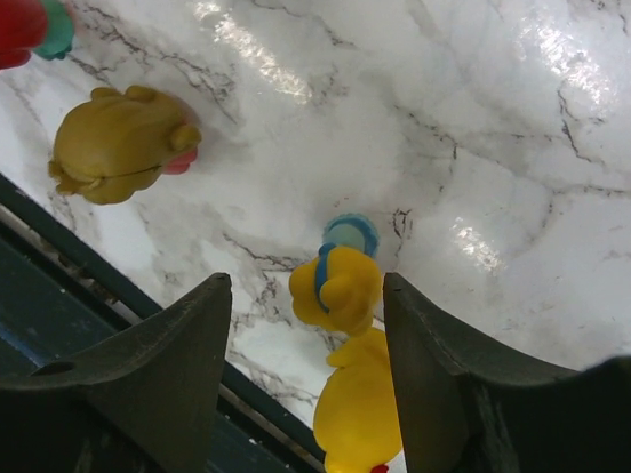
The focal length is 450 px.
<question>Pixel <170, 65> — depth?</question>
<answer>178 millimetres</answer>
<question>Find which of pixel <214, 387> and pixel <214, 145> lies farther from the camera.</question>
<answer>pixel <214, 145></answer>
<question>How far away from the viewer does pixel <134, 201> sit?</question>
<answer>211 millimetres</answer>
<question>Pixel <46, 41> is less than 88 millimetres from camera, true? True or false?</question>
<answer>false</answer>
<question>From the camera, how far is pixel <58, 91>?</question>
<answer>195 millimetres</answer>
